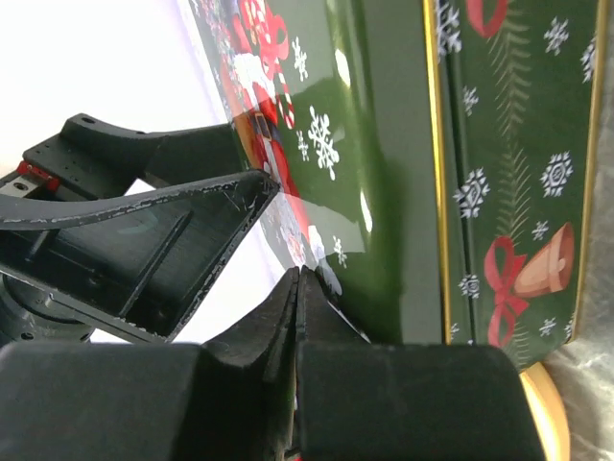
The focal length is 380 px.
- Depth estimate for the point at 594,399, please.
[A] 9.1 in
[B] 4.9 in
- [B]
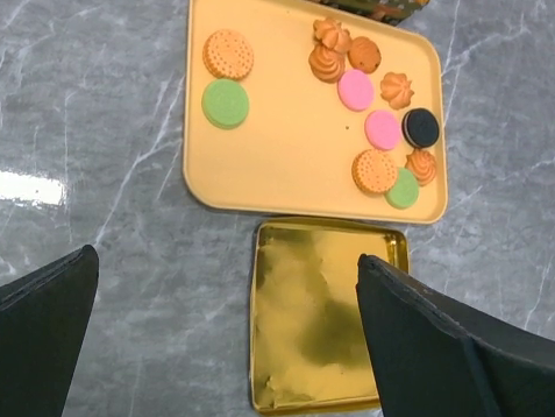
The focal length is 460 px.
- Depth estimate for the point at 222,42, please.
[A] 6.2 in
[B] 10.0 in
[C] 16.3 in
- [C]
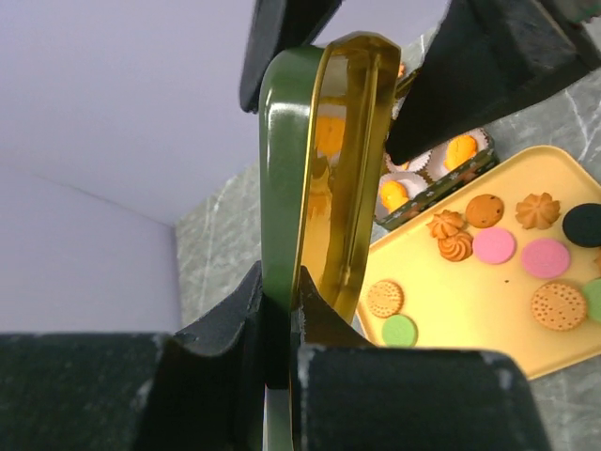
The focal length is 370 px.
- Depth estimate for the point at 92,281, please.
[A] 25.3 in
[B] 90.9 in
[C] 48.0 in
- [A]
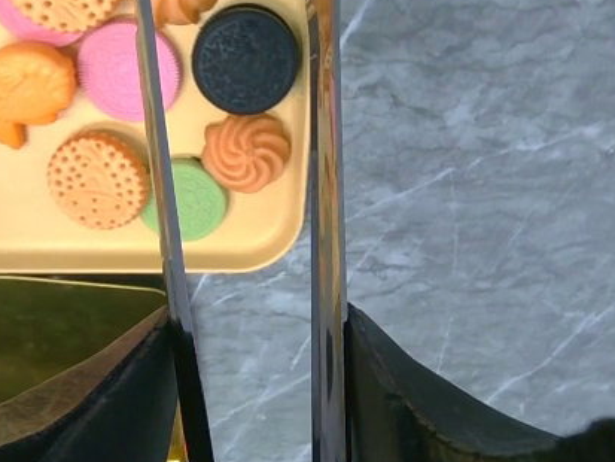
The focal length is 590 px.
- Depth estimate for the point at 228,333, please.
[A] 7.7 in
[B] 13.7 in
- [B]
